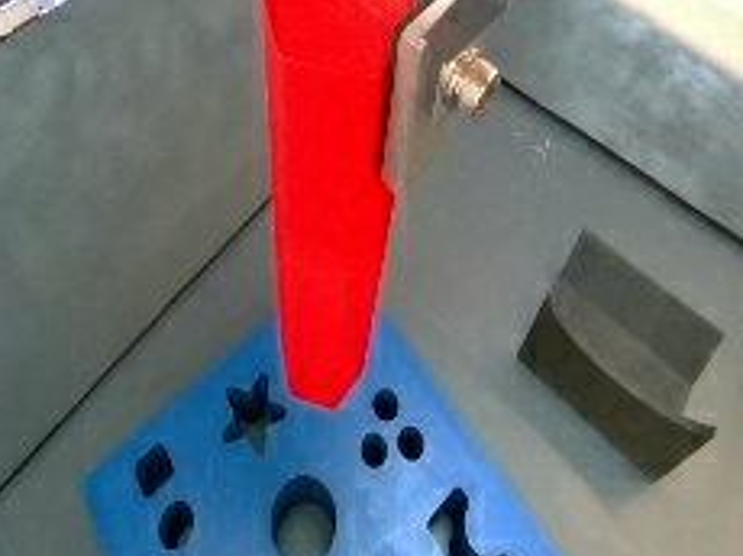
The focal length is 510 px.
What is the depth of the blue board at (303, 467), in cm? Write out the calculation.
Real span ≈ 26.7 cm
Opposite edges: (101, 467), (492, 467)
Span in pixels = 492 - 101 = 391 px
Distance from the camera = focal length · real span / span in pixels = 510 · 26.7 / 391 = 34.8 cm
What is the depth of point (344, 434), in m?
0.35
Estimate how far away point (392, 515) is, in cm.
32.9
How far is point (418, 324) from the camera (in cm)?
45.1
